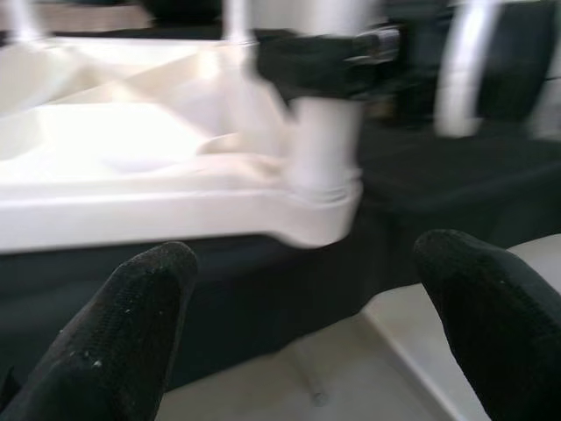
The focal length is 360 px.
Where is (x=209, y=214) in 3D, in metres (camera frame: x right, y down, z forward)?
(-0.050, 0.002, 0.244)

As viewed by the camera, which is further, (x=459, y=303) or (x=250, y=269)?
(x=250, y=269)

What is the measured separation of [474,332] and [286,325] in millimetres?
236

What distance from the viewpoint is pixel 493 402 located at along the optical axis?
0.068 meters

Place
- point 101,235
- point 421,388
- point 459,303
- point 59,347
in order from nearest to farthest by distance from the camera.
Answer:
1. point 59,347
2. point 459,303
3. point 101,235
4. point 421,388

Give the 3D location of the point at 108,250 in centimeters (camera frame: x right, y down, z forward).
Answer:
(-11.2, 2.5, 23.1)

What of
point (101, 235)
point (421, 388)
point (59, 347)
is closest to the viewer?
point (59, 347)

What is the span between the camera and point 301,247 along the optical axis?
26.7cm

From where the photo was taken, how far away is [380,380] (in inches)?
34.74

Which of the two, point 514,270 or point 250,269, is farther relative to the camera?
point 250,269

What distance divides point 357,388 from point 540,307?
914mm

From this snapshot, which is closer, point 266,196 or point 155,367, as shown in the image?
point 155,367

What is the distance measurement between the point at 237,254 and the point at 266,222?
0.101 ft

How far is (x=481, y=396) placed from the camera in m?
0.072

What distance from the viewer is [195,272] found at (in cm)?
10.0

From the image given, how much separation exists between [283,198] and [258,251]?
4.1 cm

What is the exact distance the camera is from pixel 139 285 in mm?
71

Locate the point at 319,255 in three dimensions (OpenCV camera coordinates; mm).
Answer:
(29, 33, 276)

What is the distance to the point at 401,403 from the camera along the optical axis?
0.842m

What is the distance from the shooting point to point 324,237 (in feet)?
0.877

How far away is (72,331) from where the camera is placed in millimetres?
61

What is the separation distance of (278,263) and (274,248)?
1.3 cm

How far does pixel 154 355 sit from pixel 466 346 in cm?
6.5
